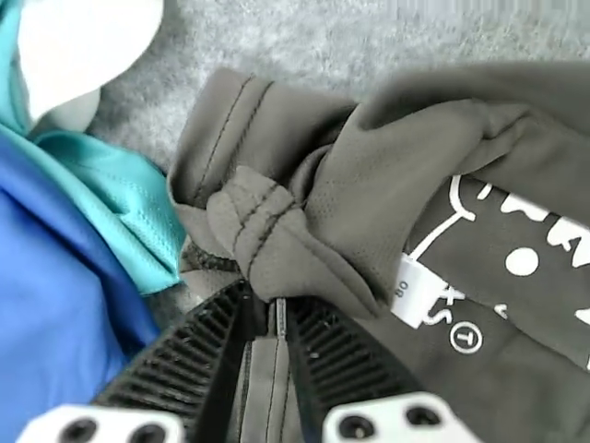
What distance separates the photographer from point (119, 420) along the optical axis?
0.234 ft

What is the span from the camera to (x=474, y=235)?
5.66 inches

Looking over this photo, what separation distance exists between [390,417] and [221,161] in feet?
0.293

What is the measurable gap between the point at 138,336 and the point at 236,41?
10.8 centimetres

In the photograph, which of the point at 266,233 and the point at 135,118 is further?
the point at 135,118

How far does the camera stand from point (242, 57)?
0.479ft

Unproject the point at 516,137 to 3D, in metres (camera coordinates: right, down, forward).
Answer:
(0.073, -0.025, 0.133)

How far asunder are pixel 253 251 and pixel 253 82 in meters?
0.053

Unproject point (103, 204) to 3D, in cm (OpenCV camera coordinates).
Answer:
(-5.8, -0.4, 13.5)

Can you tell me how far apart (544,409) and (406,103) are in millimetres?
122

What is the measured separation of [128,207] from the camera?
14.0 centimetres

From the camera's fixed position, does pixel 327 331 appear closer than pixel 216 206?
Yes

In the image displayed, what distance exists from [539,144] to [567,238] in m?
0.035

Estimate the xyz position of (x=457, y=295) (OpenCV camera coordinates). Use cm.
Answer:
(6.1, 2.8, 14.8)

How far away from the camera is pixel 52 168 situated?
0.418ft

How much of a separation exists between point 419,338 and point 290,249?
65 mm

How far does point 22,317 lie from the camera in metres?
0.130

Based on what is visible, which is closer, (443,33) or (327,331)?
(327,331)

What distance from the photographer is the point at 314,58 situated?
0.146 meters

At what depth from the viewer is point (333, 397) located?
8.2cm

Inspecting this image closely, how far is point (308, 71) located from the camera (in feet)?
0.482
